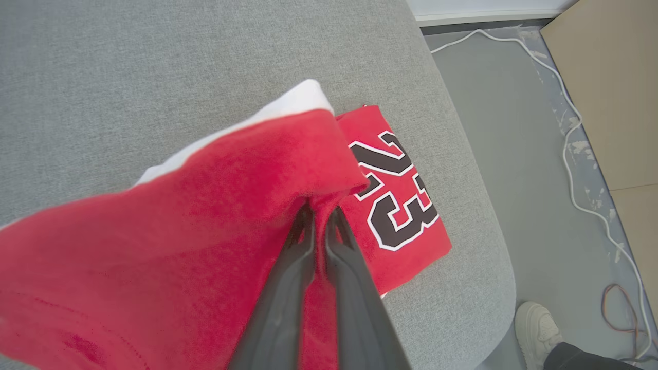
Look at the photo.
[INFO] the white shoe near (536, 321) compared to the surface at (123, 286), nearer: The surface at (123, 286).
[INFO] lens-to-surface at (390, 273) distance: 18.3 cm.
[INFO] distance camera to the floor near (504, 128): 71.1 cm.
[INFO] depth to the surface at (470, 79): 71.6 cm.
[INFO] farthest of the surface at (475, 202) and the surface at (488, 84): The surface at (488, 84).
